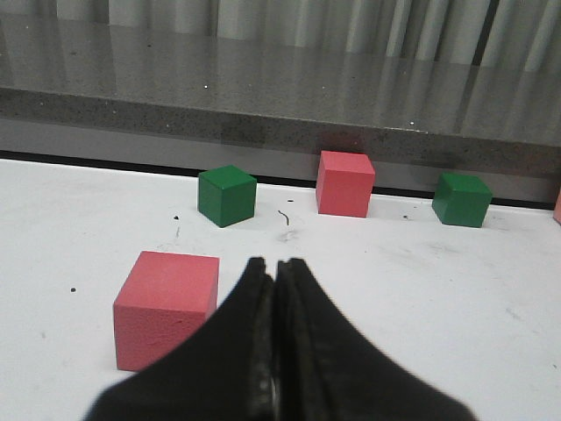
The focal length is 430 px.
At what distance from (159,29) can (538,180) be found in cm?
95.1

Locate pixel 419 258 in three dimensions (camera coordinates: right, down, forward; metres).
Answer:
(0.148, 0.072, 0.461)

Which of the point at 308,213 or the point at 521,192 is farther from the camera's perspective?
the point at 521,192

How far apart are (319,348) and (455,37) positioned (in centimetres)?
122.6

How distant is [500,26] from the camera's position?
110.4 centimetres

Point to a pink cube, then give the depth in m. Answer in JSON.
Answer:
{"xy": [167, 308], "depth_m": 0.273}

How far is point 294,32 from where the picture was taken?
113.0cm

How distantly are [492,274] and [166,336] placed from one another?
33.6cm

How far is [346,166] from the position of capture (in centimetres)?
51.1

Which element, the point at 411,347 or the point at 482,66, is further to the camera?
the point at 482,66

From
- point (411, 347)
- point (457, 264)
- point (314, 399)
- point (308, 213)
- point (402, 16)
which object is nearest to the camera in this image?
point (314, 399)

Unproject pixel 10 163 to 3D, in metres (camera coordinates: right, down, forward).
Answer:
(-0.352, -0.036, 0.562)

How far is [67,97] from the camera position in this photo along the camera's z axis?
539mm

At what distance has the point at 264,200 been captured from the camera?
21.38 inches

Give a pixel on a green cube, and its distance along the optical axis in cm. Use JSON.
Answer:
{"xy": [461, 199], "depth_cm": 51.7}

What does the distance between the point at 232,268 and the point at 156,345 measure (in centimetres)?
13.5

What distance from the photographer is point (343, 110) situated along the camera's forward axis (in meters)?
0.604

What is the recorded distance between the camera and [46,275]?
1.242 feet

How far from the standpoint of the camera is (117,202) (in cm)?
50.2
